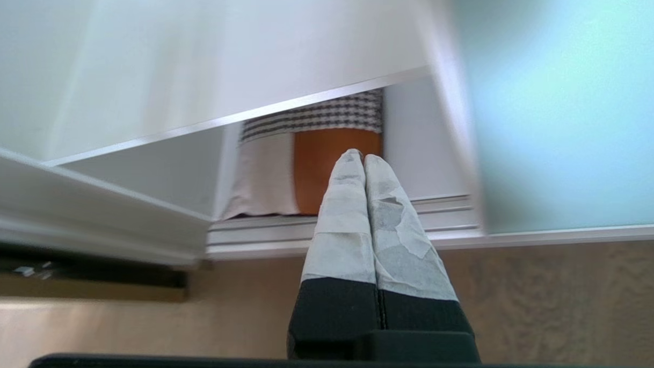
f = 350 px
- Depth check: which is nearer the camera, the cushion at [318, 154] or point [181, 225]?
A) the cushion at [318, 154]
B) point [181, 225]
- A) the cushion at [318, 154]
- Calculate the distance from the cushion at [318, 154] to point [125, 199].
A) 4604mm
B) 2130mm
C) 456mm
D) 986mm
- C) 456mm
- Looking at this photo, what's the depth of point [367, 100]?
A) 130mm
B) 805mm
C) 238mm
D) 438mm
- B) 805mm
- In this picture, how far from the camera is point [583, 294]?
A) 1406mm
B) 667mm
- B) 667mm
